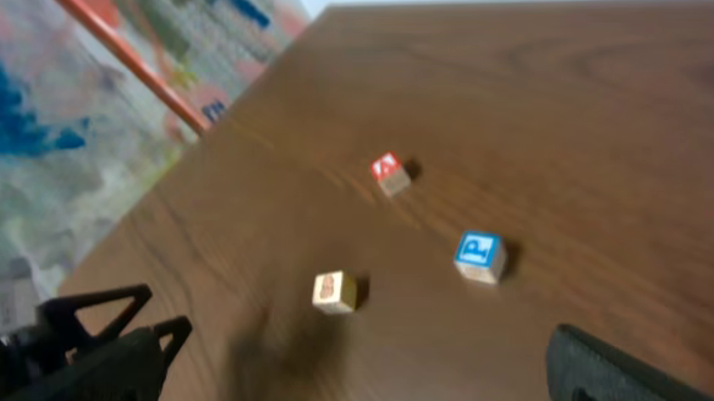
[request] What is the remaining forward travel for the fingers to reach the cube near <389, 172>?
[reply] 32.6 centimeters
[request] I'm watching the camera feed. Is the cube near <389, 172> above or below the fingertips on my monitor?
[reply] above
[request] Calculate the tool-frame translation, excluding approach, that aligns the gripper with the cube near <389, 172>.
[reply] 4.1 centimeters right, 6.5 centimeters down
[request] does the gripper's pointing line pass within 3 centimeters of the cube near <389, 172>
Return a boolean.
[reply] false
